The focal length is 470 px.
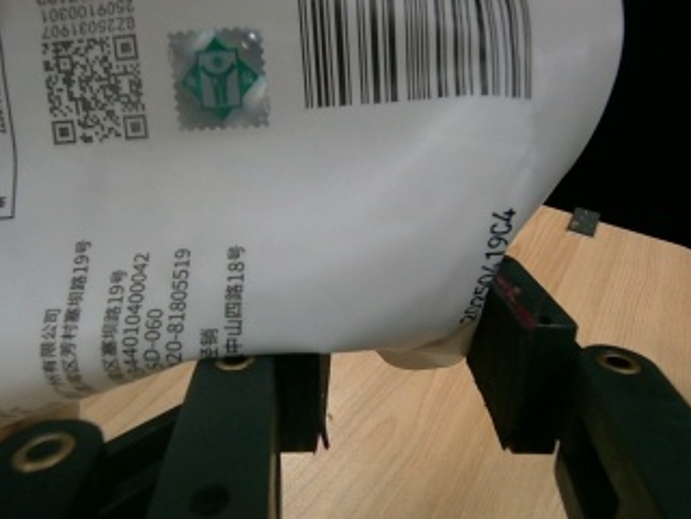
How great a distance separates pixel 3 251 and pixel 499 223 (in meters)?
0.071

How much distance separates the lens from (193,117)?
0.217 ft

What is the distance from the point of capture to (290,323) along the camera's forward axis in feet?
0.216

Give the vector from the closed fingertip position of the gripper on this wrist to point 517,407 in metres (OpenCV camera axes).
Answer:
(0.016, 0.016, -0.040)

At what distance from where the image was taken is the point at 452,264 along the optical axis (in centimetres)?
6.9

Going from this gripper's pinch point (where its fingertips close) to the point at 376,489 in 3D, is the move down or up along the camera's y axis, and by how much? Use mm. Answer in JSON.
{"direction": "down", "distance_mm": 85}

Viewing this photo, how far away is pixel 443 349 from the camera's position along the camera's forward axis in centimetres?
8.5

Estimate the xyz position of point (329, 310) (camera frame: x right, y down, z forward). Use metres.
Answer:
(-0.002, 0.007, 0.066)

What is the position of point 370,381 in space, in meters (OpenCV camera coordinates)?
(0.013, 0.061, 0.235)

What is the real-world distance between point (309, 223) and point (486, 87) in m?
0.031

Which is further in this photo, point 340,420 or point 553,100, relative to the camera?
point 340,420

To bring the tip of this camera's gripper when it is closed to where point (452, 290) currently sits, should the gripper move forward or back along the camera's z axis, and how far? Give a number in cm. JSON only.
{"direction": "back", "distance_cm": 4.2}

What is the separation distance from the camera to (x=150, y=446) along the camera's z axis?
6.6cm

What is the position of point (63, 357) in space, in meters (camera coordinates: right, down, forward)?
(-0.039, 0.014, 0.065)

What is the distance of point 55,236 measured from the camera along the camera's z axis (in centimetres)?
6.7

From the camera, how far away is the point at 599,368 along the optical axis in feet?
0.221

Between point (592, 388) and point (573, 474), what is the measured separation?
1.7 centimetres

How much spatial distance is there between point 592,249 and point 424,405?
0.213 meters

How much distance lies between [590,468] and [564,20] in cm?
6.4

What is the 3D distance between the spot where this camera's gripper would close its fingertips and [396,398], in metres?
0.129

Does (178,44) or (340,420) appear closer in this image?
(178,44)

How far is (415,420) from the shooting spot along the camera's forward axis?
0.711 feet

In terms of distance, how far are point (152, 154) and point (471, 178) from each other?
45mm

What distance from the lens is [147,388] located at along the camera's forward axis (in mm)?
225

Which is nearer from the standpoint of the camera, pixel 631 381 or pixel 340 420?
pixel 631 381
